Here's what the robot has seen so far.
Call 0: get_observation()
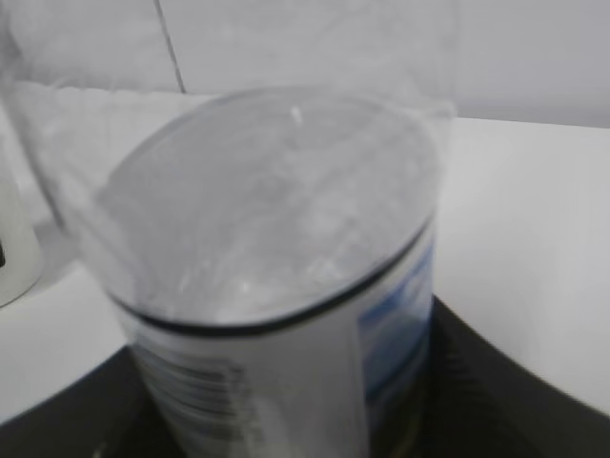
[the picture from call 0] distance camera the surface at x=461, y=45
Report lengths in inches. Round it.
14 in
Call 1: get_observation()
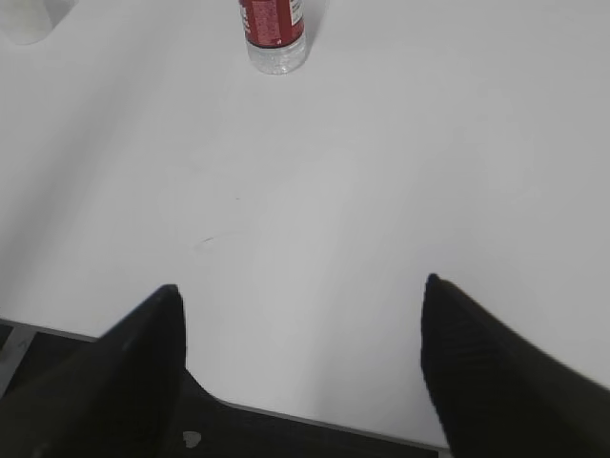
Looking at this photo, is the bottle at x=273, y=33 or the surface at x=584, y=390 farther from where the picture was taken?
the bottle at x=273, y=33
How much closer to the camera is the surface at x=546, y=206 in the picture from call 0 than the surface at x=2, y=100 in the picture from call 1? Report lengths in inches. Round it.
10 in
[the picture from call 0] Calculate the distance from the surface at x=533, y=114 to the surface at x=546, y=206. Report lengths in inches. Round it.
5 in
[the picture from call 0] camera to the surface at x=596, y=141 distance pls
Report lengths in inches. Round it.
12 in
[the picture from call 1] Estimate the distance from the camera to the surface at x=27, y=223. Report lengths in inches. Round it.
16 in
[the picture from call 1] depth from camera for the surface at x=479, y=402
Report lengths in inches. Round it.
4 in
